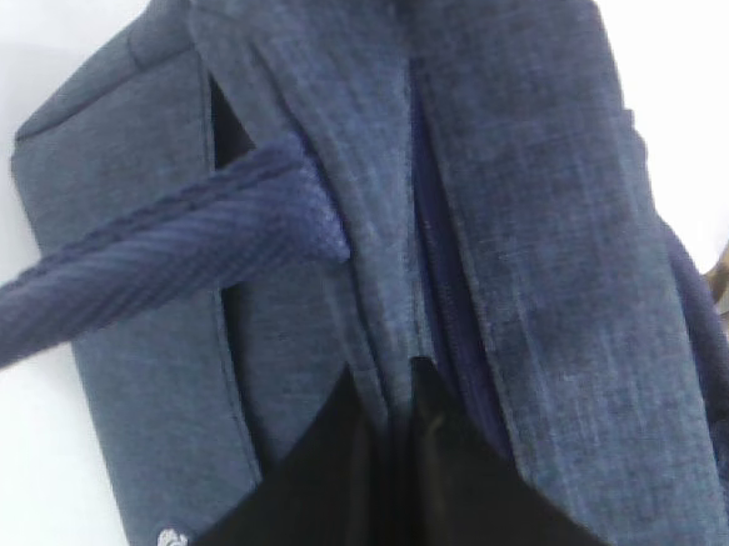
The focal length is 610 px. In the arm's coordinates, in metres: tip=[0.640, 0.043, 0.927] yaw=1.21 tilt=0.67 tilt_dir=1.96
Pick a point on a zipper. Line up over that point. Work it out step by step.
Zipper: pixel (433, 211)
Going straight down, the gripper lands at: (190, 345)
Error right in the image ≈ 0.003 m
Error up in the image ≈ 0.041 m
Image right, in the arm's axes = (cos(yaw), sin(yaw)) = (cos(1.21), sin(1.21)) = (0.353, 0.936)
Image up, in the arm's axes = (-sin(yaw), cos(yaw)) = (-0.936, 0.353)
Move = error right × image right + error up × image up = 0.003 × (0.353, 0.936) + 0.041 × (-0.936, 0.353) = (-0.037, 0.017) m
Target = tip + move = (0.640, 0.043) + (-0.037, 0.017) = (0.603, 0.060) m
Distance to move = √((-0.037)² + 0.017²) = 0.041 m
Already lined up (within 0.02 m)? 0.041 ≥ 0.02, so no
